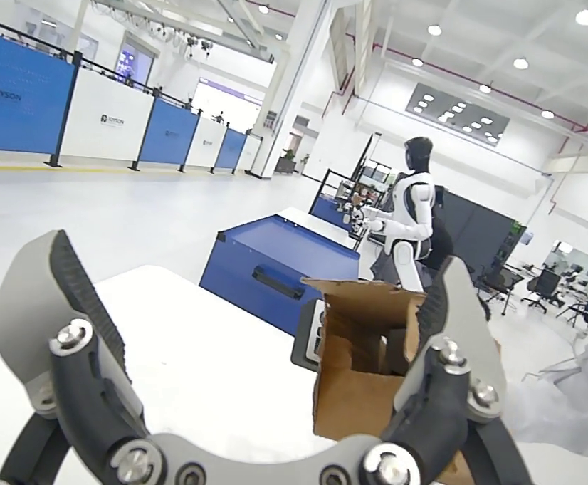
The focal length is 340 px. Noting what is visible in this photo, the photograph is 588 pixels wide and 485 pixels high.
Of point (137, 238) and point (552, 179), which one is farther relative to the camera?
point (552, 179)

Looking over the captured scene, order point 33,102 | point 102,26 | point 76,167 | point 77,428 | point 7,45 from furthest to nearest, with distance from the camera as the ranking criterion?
point 102,26 → point 76,167 → point 33,102 → point 7,45 → point 77,428

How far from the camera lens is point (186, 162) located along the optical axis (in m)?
5.275

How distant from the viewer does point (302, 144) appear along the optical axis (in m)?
6.950

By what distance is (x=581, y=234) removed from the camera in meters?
6.186

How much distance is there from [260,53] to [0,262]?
5.653 metres

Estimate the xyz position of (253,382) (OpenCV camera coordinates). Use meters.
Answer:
(-0.071, 0.250, 0.600)

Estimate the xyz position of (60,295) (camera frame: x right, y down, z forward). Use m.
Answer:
(-0.056, 0.013, 0.076)

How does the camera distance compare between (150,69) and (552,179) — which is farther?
(552,179)

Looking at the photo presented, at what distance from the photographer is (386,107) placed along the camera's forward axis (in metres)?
6.551

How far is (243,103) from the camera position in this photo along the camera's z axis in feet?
20.106

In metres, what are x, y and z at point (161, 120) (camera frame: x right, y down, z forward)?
(-1.768, -1.639, 4.409)

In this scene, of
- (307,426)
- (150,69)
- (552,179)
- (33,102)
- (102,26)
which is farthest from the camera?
(552,179)

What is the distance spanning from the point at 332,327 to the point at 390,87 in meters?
7.225

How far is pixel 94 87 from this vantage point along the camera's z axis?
3.269 m

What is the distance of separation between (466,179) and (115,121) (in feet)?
19.602

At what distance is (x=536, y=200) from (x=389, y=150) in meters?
2.773

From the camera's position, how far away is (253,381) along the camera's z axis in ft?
1.976

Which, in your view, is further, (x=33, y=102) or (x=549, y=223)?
(x=549, y=223)

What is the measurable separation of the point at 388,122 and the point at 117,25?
5038mm

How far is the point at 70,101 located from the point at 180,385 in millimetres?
3622

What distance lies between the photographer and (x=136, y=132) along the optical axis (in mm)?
4118

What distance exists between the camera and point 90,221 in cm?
241.2
